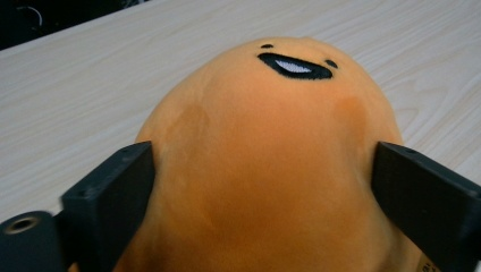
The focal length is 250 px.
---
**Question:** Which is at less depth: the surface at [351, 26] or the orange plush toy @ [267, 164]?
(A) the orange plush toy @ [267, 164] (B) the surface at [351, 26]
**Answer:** A

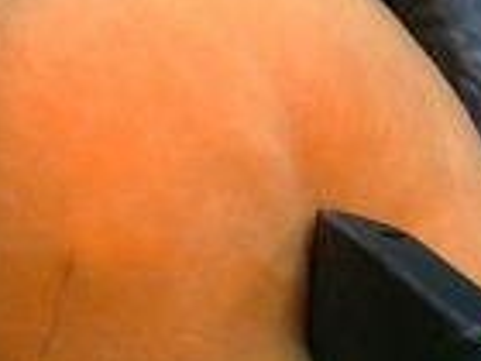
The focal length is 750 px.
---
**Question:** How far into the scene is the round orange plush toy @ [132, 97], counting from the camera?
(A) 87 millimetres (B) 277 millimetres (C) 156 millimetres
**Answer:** A

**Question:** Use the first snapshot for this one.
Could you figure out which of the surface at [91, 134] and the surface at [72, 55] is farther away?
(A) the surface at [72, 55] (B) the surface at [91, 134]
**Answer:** A

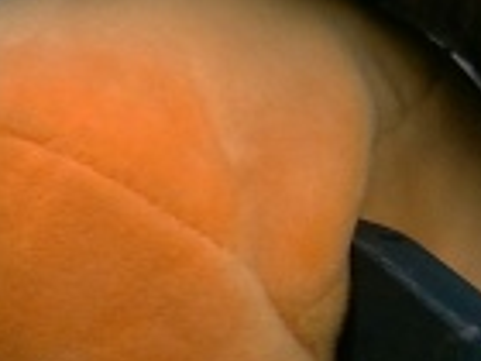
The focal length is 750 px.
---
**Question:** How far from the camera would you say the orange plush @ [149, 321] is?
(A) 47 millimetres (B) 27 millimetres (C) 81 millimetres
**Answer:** C

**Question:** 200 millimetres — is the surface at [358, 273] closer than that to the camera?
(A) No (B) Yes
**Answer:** B

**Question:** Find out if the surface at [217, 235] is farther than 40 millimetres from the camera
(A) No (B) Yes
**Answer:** B

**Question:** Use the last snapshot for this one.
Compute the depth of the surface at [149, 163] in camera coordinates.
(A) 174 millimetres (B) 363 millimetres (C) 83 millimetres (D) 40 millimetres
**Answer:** C

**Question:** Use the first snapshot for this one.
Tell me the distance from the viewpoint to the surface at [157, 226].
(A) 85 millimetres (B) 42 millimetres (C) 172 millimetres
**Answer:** A

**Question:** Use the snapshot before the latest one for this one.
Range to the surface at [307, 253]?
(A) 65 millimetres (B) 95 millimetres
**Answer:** B

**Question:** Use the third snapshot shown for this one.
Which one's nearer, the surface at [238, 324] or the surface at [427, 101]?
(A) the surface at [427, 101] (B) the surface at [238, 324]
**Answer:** B

